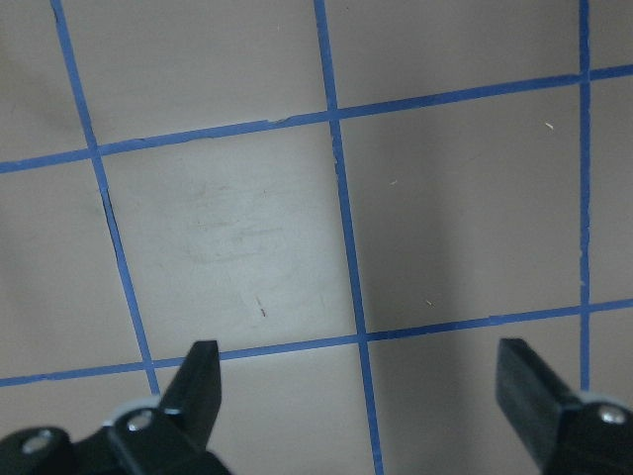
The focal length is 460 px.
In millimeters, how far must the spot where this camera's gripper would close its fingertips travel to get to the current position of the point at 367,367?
373

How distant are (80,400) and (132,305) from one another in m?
0.137

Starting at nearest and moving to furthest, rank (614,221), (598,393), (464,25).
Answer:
(464,25) → (614,221) → (598,393)

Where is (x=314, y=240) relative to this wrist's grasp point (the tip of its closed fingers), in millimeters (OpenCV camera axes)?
(-22, -34, 319)

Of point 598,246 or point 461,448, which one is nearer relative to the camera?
point 598,246

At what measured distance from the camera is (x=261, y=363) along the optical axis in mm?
514

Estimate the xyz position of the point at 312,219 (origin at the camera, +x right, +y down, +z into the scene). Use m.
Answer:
(-0.013, -0.017, 0.473)

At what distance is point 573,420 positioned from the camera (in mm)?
104

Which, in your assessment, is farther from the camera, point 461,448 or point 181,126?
point 461,448

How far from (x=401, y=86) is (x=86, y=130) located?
0.308 meters

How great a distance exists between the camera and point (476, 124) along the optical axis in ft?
1.468

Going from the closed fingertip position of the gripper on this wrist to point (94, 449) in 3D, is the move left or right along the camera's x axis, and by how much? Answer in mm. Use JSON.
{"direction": "left", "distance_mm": 60}

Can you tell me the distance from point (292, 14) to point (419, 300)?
0.310m

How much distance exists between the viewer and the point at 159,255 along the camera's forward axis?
0.483m

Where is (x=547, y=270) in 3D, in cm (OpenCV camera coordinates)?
(23.3, 3.6, 48.4)

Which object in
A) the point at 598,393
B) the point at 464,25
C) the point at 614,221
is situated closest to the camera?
the point at 464,25

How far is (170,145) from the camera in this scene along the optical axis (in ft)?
1.494

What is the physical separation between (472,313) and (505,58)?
257mm

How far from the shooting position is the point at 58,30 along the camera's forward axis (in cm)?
42.9

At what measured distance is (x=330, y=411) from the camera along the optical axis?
0.528m

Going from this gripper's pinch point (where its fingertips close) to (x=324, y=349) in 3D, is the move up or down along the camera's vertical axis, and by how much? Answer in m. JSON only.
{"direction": "down", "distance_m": 0.086}

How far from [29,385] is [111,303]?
0.481 ft

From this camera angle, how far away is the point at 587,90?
1.440 feet

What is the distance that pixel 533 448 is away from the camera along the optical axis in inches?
4.65

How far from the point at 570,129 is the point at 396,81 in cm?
17.6

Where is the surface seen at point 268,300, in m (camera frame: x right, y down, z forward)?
(-0.060, 0.069, 0.495)

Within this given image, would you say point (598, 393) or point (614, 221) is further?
point (598, 393)
